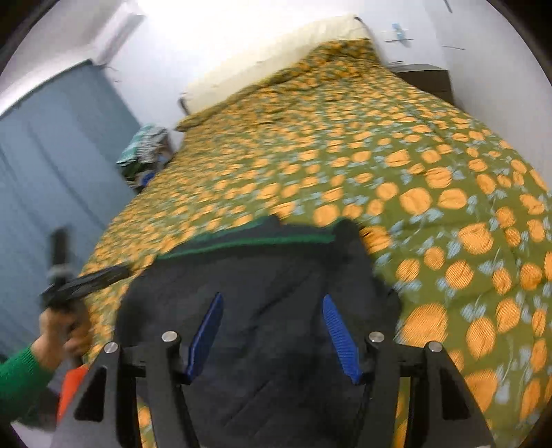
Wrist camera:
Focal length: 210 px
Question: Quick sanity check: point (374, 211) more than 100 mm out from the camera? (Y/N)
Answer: Y

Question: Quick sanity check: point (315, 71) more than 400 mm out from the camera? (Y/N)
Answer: Y

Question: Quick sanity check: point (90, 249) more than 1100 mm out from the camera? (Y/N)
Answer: Y

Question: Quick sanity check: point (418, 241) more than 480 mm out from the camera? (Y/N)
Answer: N

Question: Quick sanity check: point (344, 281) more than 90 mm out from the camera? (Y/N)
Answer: Y

